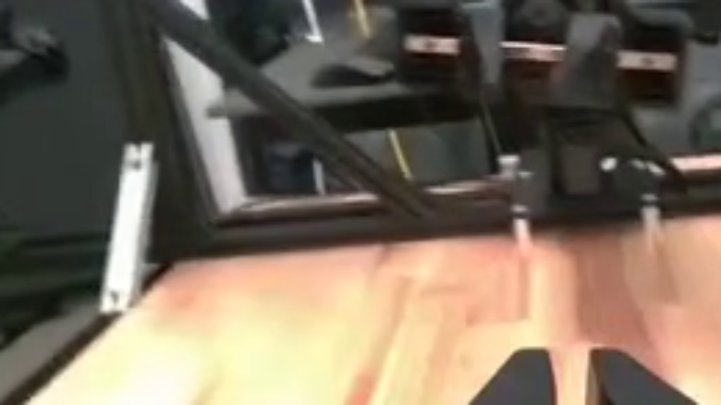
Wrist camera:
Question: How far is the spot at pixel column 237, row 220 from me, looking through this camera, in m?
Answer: Around 0.861 meters.

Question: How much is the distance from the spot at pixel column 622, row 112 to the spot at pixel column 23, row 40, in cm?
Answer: The distance is about 73.7 centimeters.

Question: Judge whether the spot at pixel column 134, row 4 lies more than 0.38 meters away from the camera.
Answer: Yep

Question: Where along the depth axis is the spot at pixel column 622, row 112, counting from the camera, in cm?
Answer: The depth is 57.6 centimeters.

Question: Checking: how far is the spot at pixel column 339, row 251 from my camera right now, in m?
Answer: I'd say 0.794 meters.

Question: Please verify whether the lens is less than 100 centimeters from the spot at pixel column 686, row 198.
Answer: Yep

